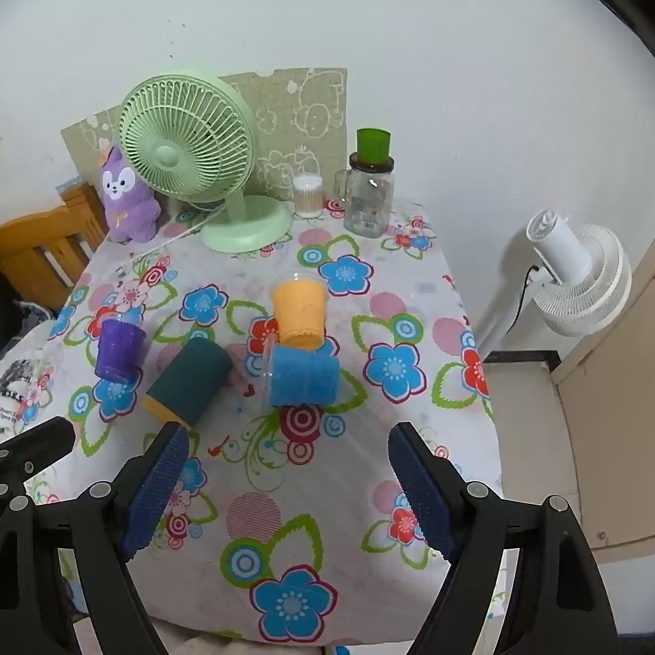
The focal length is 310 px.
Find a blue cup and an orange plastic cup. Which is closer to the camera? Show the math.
Blue cup: at (300, 376), depth ≈ 31.4 cm
Orange plastic cup: at (300, 294), depth ≈ 36.7 cm
Comparison: 31.4 < 36.7
Answer: blue cup
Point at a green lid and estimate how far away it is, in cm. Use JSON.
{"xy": [372, 139], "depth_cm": 37.7}
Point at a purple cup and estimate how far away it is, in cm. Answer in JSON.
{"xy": [120, 339], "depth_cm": 36.7}
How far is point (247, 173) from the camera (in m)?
0.373
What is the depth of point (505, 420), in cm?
101.3
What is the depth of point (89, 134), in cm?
44.9
